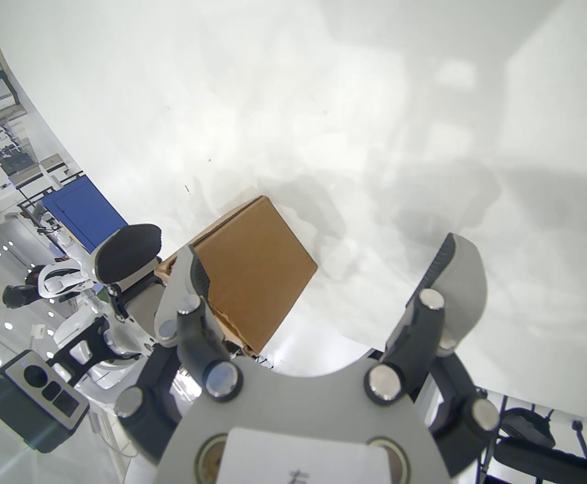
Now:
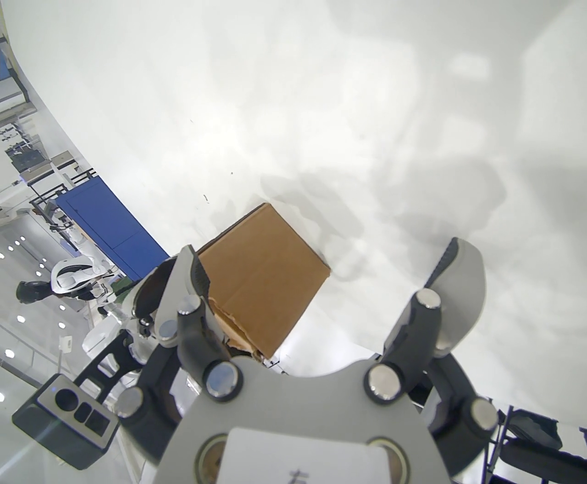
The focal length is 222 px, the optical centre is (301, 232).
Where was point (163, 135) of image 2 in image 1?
[142, 122]
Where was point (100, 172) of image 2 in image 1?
[86, 170]
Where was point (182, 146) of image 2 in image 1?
[161, 132]
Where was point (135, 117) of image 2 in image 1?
[115, 103]
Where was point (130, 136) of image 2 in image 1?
[111, 126]
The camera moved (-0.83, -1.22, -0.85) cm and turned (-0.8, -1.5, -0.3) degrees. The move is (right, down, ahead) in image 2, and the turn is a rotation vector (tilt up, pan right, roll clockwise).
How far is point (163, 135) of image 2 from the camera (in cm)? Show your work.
Match in image 1: (142, 122)
Lens distortion: too large to triangulate
Depth ≈ 19.8 cm
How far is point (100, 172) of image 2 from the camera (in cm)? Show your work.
Match in image 1: (86, 170)
Lens distortion: too large to triangulate
Depth ≈ 46.4 cm
